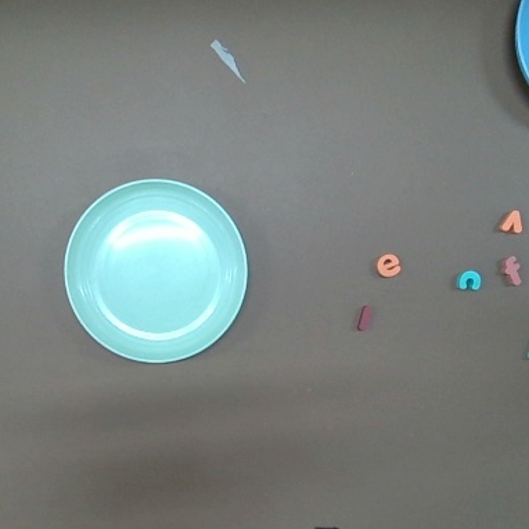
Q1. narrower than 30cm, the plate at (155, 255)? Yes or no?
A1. yes

